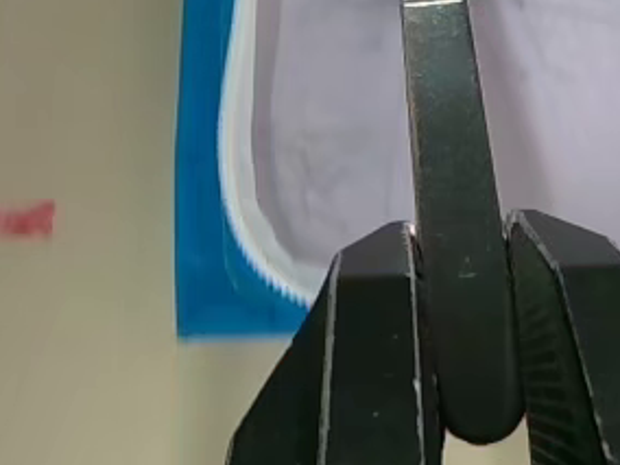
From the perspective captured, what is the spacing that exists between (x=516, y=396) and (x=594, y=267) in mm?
15

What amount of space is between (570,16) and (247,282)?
69mm

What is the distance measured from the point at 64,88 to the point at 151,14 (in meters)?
0.019

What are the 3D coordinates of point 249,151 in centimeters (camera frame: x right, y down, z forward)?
(-0.9, -1.3, 13.3)

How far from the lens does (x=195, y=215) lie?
5.26 inches

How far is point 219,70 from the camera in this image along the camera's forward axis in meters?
0.138

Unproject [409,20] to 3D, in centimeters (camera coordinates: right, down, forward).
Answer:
(1.5, -3.2, 12.6)

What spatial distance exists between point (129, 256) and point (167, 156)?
17 millimetres

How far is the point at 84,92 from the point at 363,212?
0.051 metres

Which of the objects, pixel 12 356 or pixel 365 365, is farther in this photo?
pixel 12 356

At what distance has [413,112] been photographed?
11.8cm

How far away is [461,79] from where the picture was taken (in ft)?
0.392

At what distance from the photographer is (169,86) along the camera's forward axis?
0.142 metres

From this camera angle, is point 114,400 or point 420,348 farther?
point 114,400

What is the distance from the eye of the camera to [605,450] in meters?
0.060

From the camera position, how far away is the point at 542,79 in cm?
13.5

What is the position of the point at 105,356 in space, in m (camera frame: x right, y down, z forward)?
(-0.031, 0.019, 0.133)

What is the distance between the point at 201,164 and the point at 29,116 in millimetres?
30

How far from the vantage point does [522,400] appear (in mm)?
81

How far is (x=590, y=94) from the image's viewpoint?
5.30 inches
